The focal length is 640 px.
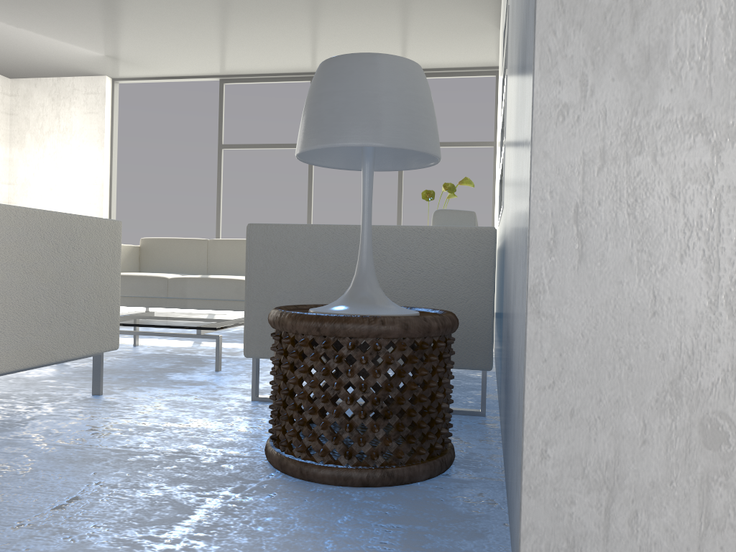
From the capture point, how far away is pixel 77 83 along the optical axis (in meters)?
7.06

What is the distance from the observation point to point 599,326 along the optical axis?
82cm

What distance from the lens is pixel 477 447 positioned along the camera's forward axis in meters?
1.64

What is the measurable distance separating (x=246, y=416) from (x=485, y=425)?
71 centimetres

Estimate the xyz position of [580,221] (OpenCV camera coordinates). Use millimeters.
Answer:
(276, -71, 828)

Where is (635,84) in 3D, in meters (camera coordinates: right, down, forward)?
(0.34, -0.24, 0.81)

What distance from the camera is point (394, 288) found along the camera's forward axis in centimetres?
199

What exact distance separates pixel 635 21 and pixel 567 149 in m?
0.18

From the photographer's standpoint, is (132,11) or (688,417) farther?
(132,11)

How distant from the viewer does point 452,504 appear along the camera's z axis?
48.5 inches

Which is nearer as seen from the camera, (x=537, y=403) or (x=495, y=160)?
(x=537, y=403)

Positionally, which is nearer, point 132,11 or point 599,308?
point 599,308

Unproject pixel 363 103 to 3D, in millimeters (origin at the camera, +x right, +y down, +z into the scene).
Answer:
(-10, -370, 1366)

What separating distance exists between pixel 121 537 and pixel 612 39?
1.05 m

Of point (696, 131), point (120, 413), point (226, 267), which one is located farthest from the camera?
point (226, 267)

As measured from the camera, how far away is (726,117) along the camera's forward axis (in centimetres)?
80

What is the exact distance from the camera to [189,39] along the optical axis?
5.79 m

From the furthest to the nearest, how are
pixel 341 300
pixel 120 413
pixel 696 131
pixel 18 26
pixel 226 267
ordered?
pixel 18 26
pixel 226 267
pixel 120 413
pixel 341 300
pixel 696 131

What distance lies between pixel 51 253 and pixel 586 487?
5.17 feet

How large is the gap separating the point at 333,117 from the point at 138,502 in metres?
0.87

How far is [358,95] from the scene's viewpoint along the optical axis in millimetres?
1369

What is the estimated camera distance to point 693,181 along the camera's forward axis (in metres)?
0.80

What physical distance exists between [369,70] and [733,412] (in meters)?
0.96
